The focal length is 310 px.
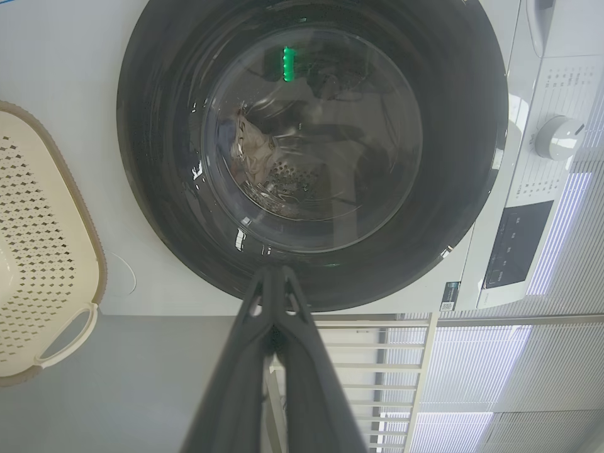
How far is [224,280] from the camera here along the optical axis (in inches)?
18.73

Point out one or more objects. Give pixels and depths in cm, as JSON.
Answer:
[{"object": "door", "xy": [163, 189], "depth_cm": 41.5}]

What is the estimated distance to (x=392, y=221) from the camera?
44.8 centimetres

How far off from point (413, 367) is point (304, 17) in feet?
6.505

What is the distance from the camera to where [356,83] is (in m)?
0.408

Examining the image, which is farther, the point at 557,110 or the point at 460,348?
the point at 460,348

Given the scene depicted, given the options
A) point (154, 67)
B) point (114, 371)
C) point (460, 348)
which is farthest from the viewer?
point (460, 348)

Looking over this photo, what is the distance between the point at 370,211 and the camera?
0.459 metres

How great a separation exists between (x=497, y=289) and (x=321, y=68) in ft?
1.500

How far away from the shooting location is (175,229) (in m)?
0.441

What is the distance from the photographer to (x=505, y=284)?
1.733 feet

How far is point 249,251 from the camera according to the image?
1.556 feet

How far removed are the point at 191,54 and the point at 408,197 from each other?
1.081ft

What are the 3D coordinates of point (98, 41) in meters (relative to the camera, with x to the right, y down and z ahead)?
(-0.252, -0.231, 0.365)

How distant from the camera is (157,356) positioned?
0.820m

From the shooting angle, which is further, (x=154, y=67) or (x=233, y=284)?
(x=233, y=284)

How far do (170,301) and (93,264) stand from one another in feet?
0.520

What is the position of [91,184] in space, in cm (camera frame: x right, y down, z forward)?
(-32.7, -6.7, 45.5)
